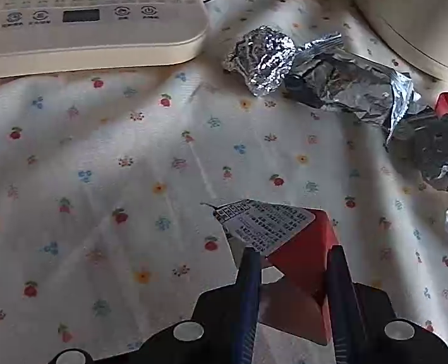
Q: The red carton @ 302,255 or pixel 445,1, which one's closer?
A: the red carton @ 302,255
Q: How far does pixel 281,236 lie from the point of view of this shot (inches)?
A: roughly 4.7 inches
Q: Report the depth value at pixel 175,120. (Unit: inches)
A: roughly 8.7 inches
Q: What's the z-distance of pixel 434,131 from the camera (inches)?
A: roughly 9.4 inches
Q: Nearer to camera: pixel 144,241, or pixel 317,113?
A: pixel 144,241
